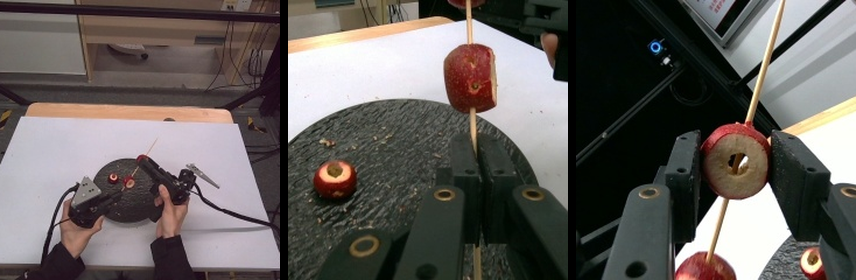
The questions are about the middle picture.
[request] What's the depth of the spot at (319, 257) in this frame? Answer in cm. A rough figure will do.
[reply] 16 centimeters.
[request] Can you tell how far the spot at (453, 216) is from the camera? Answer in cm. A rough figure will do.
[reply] 6 centimeters.
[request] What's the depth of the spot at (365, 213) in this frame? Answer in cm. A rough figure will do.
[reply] 19 centimeters.
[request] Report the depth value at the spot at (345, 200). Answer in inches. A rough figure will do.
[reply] 8 inches.
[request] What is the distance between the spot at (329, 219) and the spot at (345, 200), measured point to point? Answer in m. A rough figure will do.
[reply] 0.02 meters.
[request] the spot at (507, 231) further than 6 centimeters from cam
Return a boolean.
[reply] True
